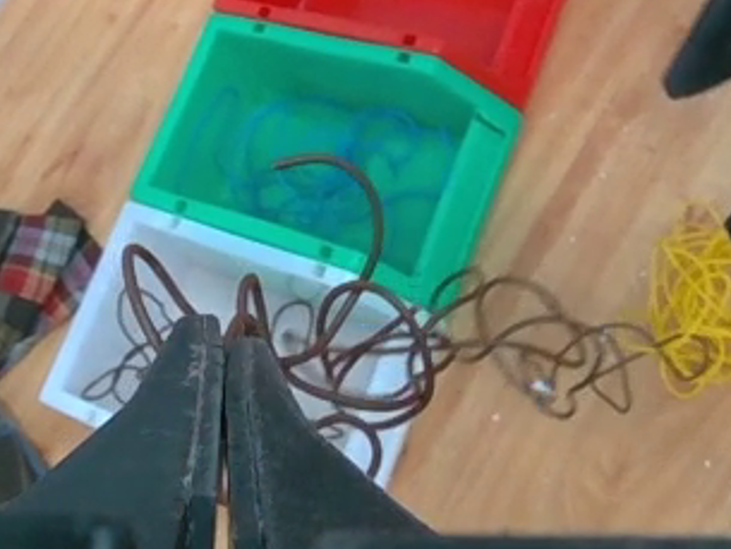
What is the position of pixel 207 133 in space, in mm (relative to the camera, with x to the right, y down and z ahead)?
(-94, -84, 602)

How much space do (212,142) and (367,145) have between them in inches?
3.65

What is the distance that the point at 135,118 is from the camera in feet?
2.217

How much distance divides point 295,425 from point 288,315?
0.488 m

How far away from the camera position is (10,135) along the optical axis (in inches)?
27.55

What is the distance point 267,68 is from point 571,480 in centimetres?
28.3

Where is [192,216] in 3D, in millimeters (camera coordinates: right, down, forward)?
(-94, -31, 550)

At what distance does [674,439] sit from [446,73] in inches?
8.46

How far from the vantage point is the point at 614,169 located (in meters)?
0.583

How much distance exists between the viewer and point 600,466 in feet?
1.775

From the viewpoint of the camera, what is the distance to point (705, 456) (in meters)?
0.530

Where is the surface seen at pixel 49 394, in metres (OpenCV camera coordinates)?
(-0.171, 0.065, 0.545)

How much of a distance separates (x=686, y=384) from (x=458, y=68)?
19.6 centimetres

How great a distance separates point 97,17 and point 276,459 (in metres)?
0.671

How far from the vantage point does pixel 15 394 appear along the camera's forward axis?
63.8cm

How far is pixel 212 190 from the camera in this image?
2.040ft

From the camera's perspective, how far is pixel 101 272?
1.829 ft

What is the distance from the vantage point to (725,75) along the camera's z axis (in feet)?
1.149
